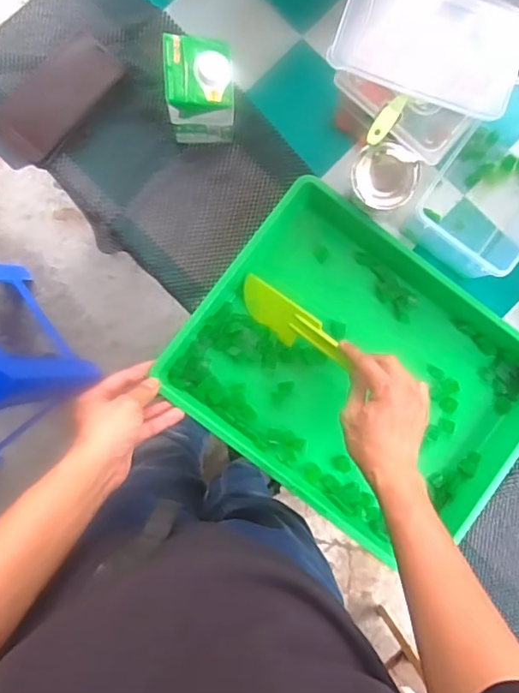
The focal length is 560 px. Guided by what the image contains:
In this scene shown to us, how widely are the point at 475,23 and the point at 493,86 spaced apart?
0.071 metres

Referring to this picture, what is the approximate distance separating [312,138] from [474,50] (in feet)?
0.694

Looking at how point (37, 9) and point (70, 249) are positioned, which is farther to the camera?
point (70, 249)

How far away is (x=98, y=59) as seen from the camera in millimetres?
671

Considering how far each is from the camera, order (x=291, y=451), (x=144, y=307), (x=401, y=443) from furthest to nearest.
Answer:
1. (x=144, y=307)
2. (x=291, y=451)
3. (x=401, y=443)

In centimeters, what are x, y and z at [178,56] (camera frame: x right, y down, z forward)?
(-8.3, -29.9, 57.7)

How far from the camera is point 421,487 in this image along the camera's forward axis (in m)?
0.526

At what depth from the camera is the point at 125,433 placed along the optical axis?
0.527m

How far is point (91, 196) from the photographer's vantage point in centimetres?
67.3

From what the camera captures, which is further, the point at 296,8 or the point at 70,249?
the point at 70,249

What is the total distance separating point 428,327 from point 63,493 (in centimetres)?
44.6

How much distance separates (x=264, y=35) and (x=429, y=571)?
637 mm

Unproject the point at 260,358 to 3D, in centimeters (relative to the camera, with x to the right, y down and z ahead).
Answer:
(0.2, 1.4, 66.8)

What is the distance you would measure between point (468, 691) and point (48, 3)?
2.669 ft

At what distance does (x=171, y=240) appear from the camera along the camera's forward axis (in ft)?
2.243

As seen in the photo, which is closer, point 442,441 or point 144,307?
point 442,441

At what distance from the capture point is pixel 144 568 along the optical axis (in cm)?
41.5

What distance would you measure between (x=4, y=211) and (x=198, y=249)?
2.776 feet

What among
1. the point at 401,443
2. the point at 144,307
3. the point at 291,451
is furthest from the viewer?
the point at 144,307

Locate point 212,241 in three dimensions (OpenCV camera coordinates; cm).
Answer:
(-5.7, -12.8, 69.1)

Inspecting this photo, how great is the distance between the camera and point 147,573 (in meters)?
0.409

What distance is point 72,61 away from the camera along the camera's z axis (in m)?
0.666

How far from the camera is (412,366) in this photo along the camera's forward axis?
0.682 meters
